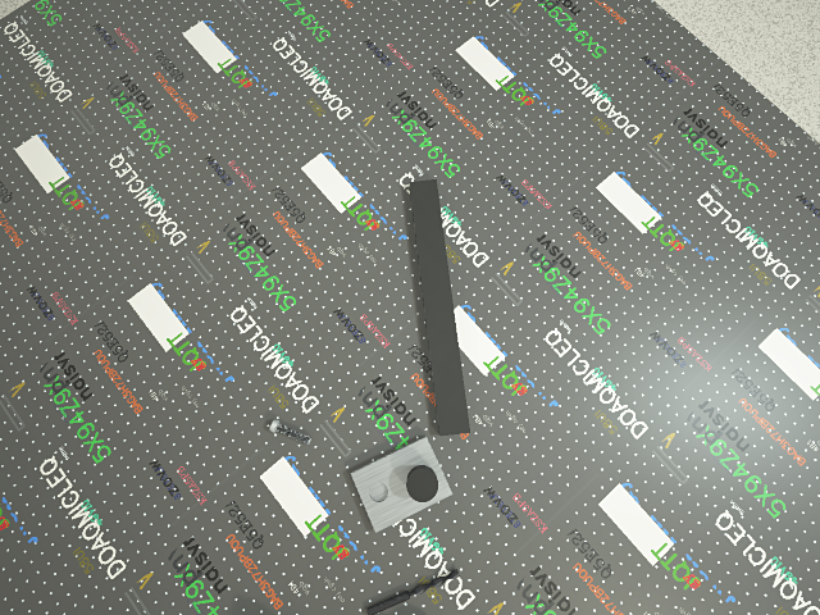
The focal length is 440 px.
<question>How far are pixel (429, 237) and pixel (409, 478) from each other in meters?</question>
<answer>0.192</answer>
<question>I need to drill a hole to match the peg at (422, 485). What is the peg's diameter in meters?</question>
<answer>0.023</answer>
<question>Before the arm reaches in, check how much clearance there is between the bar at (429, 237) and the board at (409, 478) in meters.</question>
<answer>0.009</answer>
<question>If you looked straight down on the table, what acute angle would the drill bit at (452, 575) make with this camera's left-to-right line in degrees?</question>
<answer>22</answer>
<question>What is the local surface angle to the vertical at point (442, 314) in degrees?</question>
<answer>90</answer>
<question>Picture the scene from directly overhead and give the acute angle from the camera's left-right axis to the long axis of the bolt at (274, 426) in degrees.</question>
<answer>22</answer>
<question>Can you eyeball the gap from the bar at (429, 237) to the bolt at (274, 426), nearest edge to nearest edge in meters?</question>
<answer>0.100</answer>
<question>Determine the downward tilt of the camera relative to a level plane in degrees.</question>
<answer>79</answer>
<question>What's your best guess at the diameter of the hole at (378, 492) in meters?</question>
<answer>0.014</answer>
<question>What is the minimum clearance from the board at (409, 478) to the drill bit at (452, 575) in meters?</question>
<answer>0.047</answer>
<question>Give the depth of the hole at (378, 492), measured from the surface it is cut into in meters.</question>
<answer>0.003</answer>
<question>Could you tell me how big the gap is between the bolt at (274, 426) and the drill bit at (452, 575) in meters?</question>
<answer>0.125</answer>
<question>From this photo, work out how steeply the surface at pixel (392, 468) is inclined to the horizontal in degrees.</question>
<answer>0</answer>
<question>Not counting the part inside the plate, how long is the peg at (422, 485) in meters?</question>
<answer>0.015</answer>
